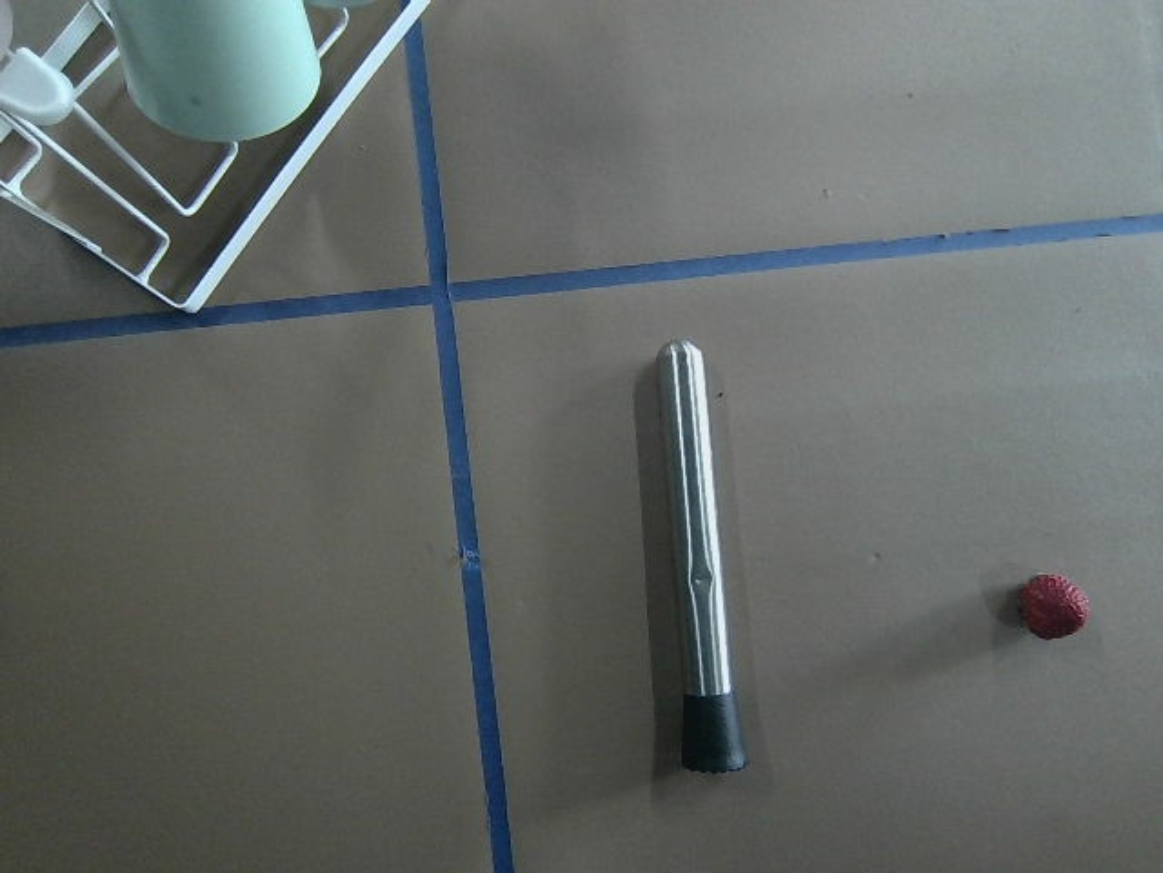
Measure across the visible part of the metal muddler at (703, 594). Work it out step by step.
True size ≈ 20.7 cm
Endpoints: (689, 340), (714, 772)
Size in pixels = sqrt((714 - 689)^2 + (772 - 340)^2) = 433 px
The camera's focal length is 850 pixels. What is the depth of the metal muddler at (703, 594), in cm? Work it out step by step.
Distance = focal length * true size / size in pixels = 850 * 20.7 / 433 = 40.6 cm
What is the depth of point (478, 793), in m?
0.414
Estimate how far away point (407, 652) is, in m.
0.416
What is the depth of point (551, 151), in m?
0.438
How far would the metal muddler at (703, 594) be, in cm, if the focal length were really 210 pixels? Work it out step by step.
Distance = focal length * true size / size in pixels = 210 * 20.7 / 433 = 10.0 cm
